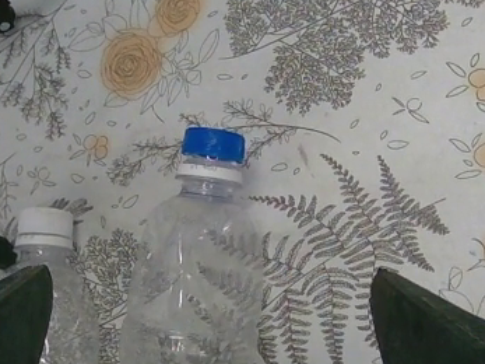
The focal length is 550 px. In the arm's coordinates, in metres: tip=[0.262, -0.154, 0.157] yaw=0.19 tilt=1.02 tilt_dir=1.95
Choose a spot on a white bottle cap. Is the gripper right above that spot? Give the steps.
White bottle cap: pixel (46, 226)
Where the gripper would land: (294, 280)
Offset right in the image ~ -0.131 m
Offset up in the image ~ 0.029 m
Image right, in the arm's axes = (cos(yaw), sin(yaw)) = (cos(0.19), sin(0.19)) = (0.982, 0.189)
Image up, in the arm's axes = (-sin(yaw), cos(yaw)) = (-0.189, 0.982)
Move = offset right * image right + offset up * image up = -0.131 * (0.982, 0.189) + 0.029 * (-0.189, 0.982) = (-0.134, 0.004) m
Goal = tip + move = (0.262, -0.154) + (-0.134, 0.004) = (0.128, -0.150) m
Distance to move = sqrt((-0.134)**2 + 0.004**2) = 0.134 m
Lined up (within 0.02 m)? 0.134 >= 0.02, so no
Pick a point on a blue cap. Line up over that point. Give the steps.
Blue cap: pixel (204, 142)
Where the gripper would land: (294, 280)
Offset right in the image ~ -0.034 m
Offset up in the image ~ 0.063 m
Image right, in the arm's axes = (cos(yaw), sin(yaw)) = (cos(0.19), sin(0.19)) = (0.982, 0.189)
Image up, in the arm's axes = (-sin(yaw), cos(yaw)) = (-0.189, 0.982)
Move = offset right * image right + offset up * image up = -0.034 * (0.982, 0.189) + 0.063 * (-0.189, 0.982) = (-0.045, 0.055) m
Goal = tip + move = (0.262, -0.154) + (-0.045, 0.055) = (0.217, -0.099) m
Distance to move = sqrt((-0.045)**2 + 0.055**2) = 0.071 m
Lined up before the move (within 0.02 m)? 0.071 >= 0.02, so no
